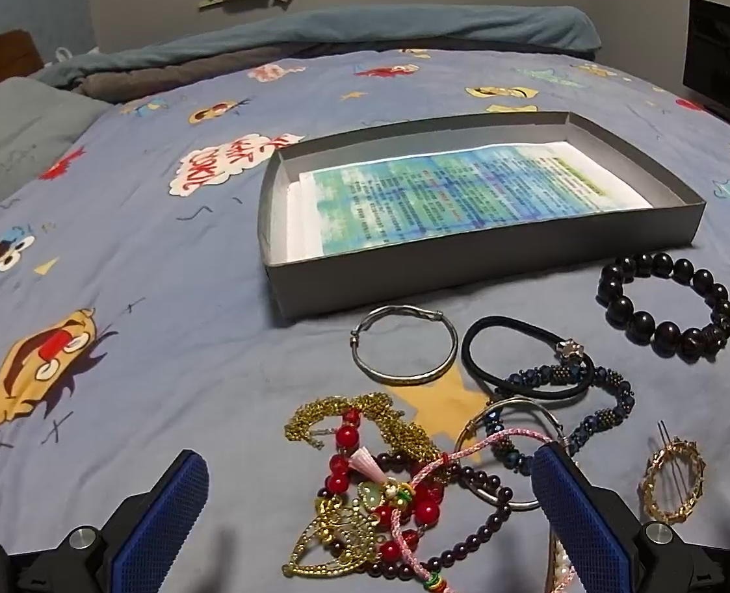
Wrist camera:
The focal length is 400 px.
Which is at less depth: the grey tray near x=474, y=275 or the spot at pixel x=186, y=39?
The grey tray near x=474, y=275
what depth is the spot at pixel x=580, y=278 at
20.4 cm
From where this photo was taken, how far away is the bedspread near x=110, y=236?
31.4 cm
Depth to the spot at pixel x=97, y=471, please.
13.7 cm
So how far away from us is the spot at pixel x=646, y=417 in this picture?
14.0 cm
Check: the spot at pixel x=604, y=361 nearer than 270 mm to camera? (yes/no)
Yes
